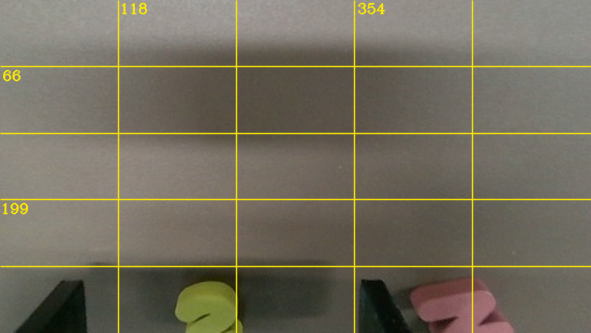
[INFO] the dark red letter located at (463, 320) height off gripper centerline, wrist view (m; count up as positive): -0.008
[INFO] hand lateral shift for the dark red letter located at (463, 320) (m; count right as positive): +0.083
